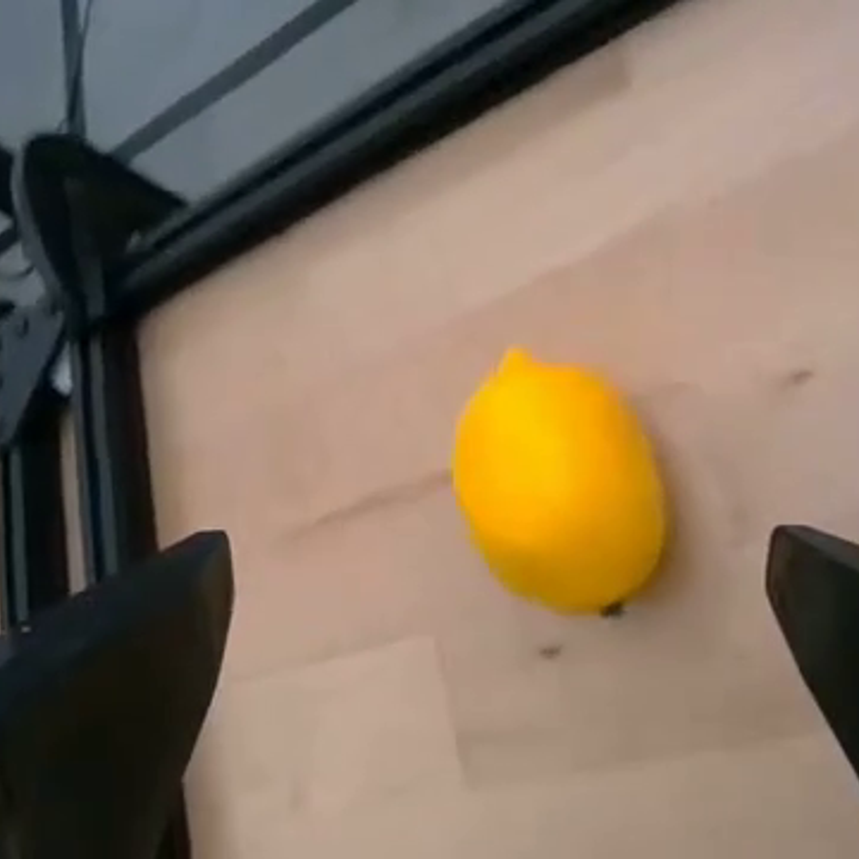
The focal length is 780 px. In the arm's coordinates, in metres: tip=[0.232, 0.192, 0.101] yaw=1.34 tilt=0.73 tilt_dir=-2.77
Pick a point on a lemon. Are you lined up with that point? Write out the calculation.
Lemon: at (557, 480)
Going straight down, the gripper lands at: (633, 592)
Gap right in the picture ≈ -0.012 m
Gap up in the picture ≈ 0.025 m
Picture right, in the arm's axes = (cos(yaw), sin(yaw)) = (cos(1.34), sin(1.34)) = (0.229, 0.973)
Picture up, in the arm's axes = (-sin(yaw), cos(yaw)) = (-0.973, 0.229)
Move = gap right × picture right + gap up × picture up = -0.012 × (0.229, 0.973) + 0.025 × (-0.973, 0.229) = (-0.027, -0.006) m
New position = tip + move = (0.232, 0.192) + (-0.027, -0.006) = (0.205, 0.186) m
Length of the move = √((-0.027)² + (-0.006)²) = 0.028 m
Lined up (within 0.02 m)? 0.028 ≥ 0.02, so no
